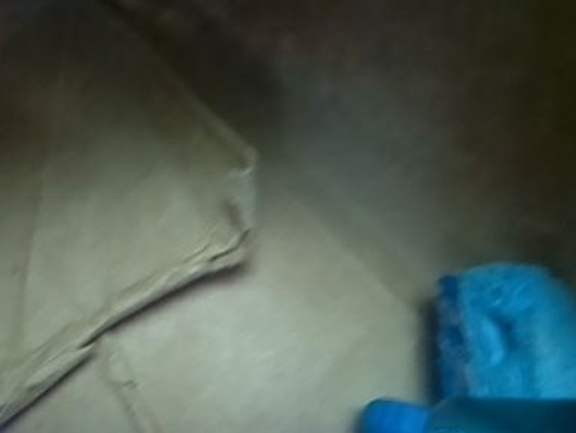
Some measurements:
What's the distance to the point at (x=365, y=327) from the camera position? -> 0.116 m
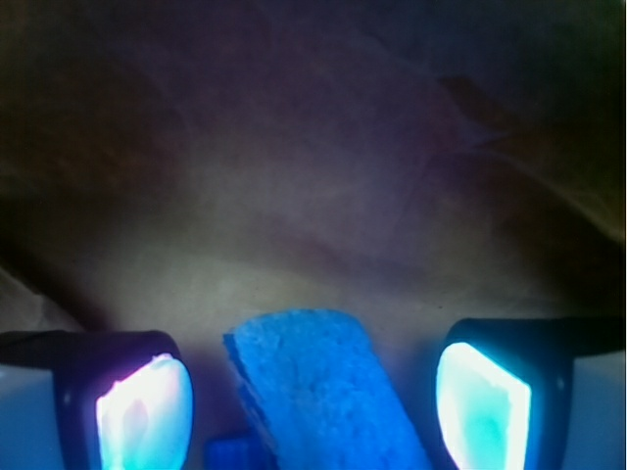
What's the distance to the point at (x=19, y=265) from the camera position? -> 0.087 m
